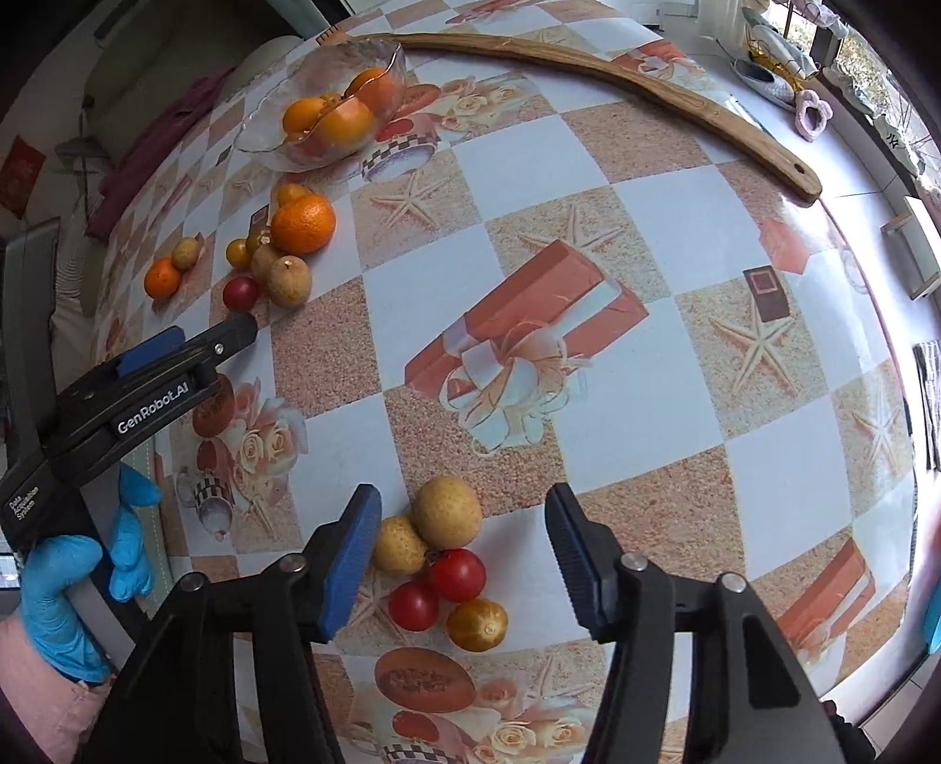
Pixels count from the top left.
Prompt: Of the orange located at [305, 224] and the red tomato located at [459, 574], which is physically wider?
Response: the orange

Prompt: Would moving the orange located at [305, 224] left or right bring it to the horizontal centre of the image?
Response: right

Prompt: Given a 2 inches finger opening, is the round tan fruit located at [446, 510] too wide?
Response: no

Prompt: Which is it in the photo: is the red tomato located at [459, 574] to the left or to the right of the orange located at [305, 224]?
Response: right

